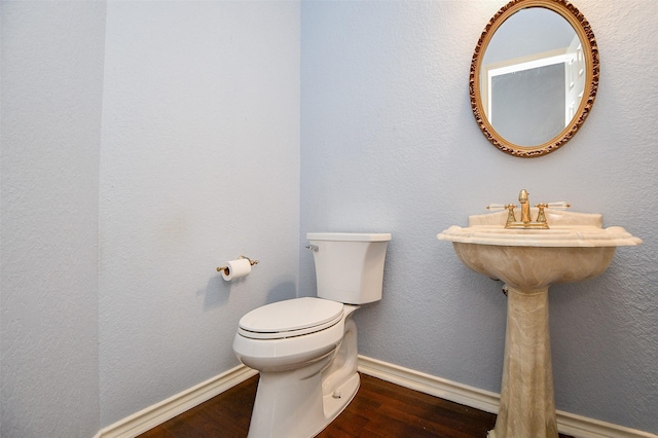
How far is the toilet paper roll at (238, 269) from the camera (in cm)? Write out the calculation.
Endpoints: (221, 274), (252, 265)
Real span ≈ 14.5 cm
Span in pixels = √((252 − 221)² + (274 − 265)²) = 32 px
Focal length ≈ 300 px
Depth = focal length × real span / span in pixels = 300 × 14.5 / 32 = 135.9 cm
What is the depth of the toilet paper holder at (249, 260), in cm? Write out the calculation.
Endpoints: (216, 270), (258, 260)
Real span ≈ 19.7 cm
Span in pixels = √((258 − 216)² + (270 − 260)²) = 43 px
Depth = focal length × real span / span in pixels = 300 × 19.7 / 43 = 137.4 cm
